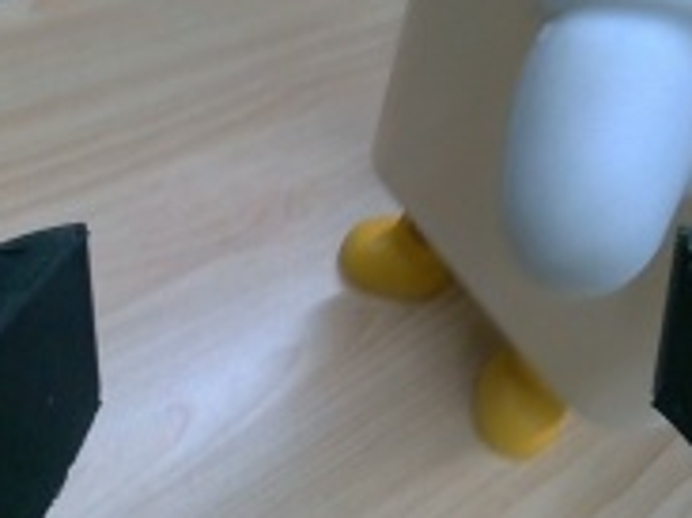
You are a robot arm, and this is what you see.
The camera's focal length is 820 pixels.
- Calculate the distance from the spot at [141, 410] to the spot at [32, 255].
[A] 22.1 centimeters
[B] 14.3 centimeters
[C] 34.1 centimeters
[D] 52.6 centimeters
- A
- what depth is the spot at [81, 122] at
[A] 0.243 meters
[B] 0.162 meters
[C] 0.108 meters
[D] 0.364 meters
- D
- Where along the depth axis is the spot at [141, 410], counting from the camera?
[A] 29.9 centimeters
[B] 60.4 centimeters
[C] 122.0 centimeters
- A
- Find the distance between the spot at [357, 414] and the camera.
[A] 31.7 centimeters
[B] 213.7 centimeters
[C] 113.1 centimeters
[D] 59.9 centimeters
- A
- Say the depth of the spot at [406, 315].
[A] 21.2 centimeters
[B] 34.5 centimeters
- B
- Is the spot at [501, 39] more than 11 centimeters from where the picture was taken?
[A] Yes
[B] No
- A
